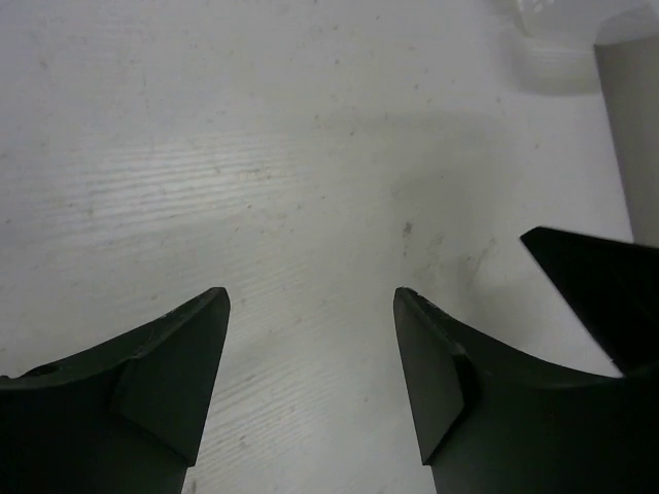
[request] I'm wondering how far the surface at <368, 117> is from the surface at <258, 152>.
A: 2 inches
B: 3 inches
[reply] B
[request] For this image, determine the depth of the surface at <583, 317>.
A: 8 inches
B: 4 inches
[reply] A
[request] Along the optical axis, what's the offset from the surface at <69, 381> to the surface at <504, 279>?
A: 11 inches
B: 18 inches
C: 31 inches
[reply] A
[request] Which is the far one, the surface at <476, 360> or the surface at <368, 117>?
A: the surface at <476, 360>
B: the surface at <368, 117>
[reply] B
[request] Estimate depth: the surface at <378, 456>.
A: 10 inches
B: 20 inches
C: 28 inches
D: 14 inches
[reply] A
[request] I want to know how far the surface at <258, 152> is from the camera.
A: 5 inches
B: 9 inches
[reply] B
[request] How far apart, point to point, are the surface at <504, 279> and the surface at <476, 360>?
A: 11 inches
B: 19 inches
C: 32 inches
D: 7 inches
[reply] A
